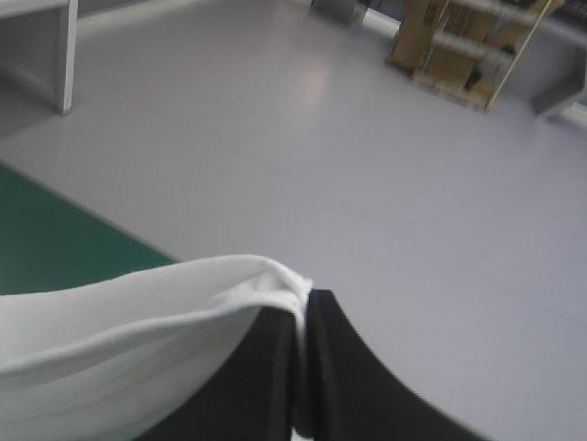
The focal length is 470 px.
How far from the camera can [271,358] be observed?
8.6cm

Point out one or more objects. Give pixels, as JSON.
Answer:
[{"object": "T-shirt", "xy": [112, 346]}]

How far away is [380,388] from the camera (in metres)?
0.08

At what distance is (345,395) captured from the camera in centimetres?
7.4

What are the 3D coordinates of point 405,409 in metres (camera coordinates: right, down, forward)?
(0.016, 0.027, 0.070)

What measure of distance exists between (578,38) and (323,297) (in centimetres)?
447.3

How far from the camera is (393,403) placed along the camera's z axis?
0.07m

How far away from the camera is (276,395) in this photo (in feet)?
0.25

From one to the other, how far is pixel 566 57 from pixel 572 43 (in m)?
0.12

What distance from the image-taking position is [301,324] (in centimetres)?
11.7

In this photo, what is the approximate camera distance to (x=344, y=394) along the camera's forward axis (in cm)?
7.5

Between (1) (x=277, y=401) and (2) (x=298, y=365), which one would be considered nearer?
(1) (x=277, y=401)

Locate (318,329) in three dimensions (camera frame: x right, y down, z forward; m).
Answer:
(0.005, 0.022, 0.097)

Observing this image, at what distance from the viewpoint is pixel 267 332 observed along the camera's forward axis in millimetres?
96

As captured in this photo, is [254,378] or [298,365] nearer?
[254,378]
